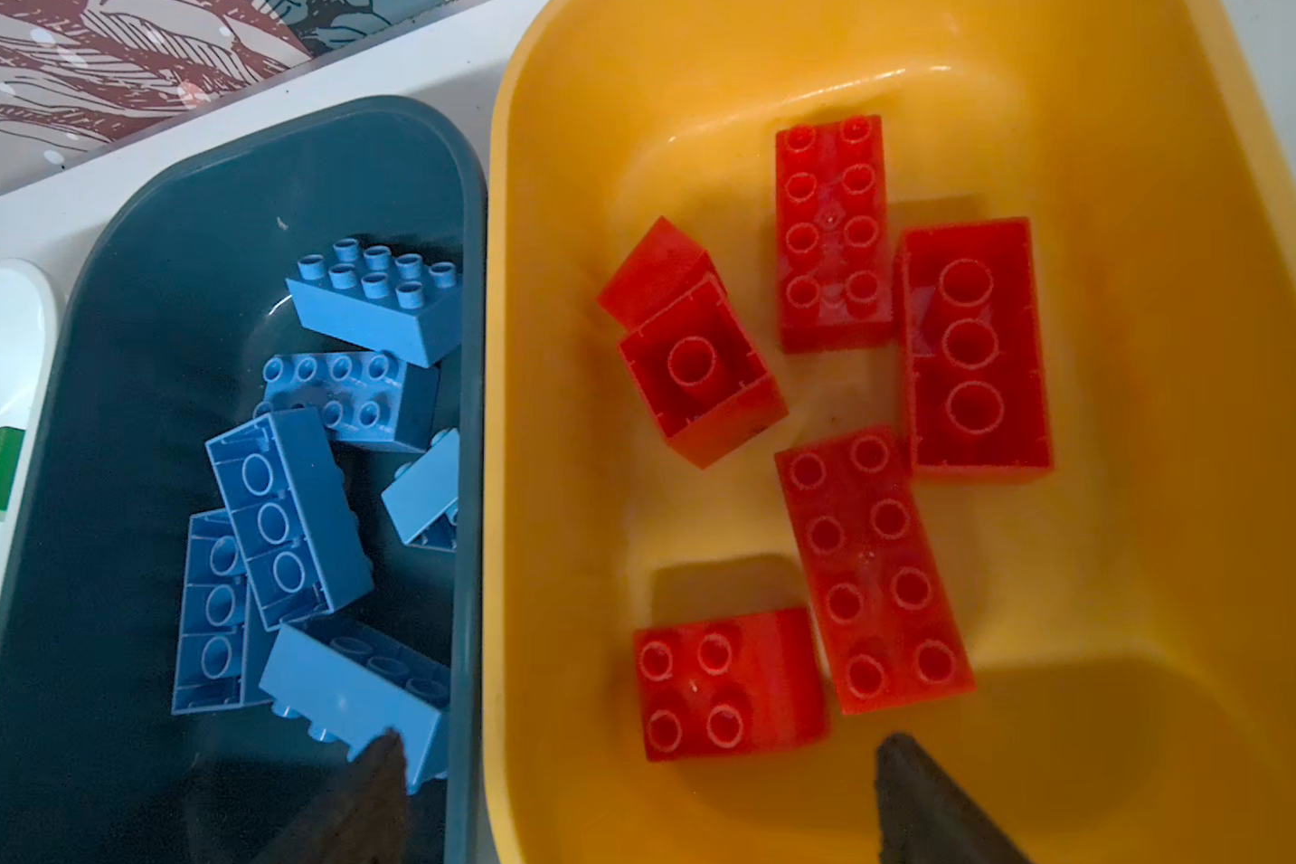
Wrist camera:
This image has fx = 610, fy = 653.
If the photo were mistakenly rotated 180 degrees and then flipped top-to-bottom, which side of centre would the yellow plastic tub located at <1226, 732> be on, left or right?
left
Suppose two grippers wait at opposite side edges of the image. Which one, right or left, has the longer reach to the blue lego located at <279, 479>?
right
